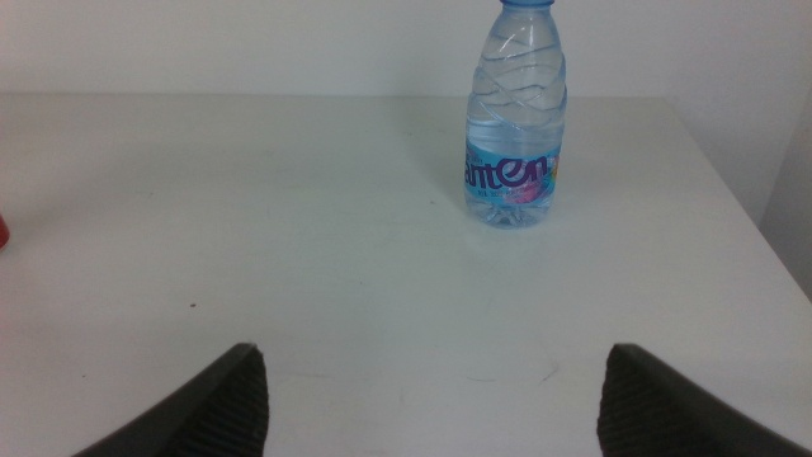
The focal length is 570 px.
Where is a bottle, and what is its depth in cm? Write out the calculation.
Pixel: (517, 100)
Opposite edges: (467, 111), (563, 115)
Apparent size = √((563 - 467)² + (115 - 111)²) = 96 px
Physical size ≈ 6.2 cm
Depth = focal length × physical size / apparent size = 570 × 6.2 / 96 = 36.8 cm
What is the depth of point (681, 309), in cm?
33.7
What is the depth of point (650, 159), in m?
0.49
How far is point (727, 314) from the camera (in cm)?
33.3
